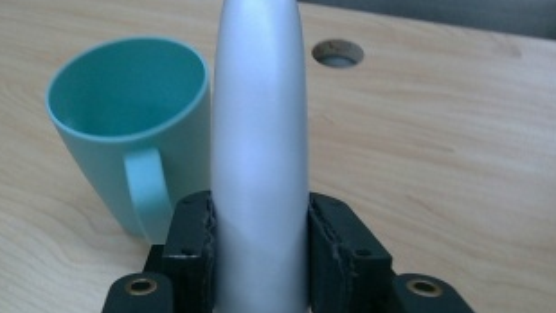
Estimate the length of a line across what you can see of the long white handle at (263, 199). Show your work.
Physical span ~ 2.2 cm
Opposite edges: (215, 199), (306, 199)
Span in the image = 306 - 215 = 91 px
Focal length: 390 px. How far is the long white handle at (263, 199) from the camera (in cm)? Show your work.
Depth = focal length * physical span / span in the image = 390 * 2.2 / 91 = 9.4 cm
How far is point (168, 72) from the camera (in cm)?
23.8
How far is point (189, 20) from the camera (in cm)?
42.8
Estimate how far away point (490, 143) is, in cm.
29.6
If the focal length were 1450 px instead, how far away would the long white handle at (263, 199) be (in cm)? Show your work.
Depth = focal length * physical span / span in the image = 1450 * 2.2 / 91 = 35.1 cm
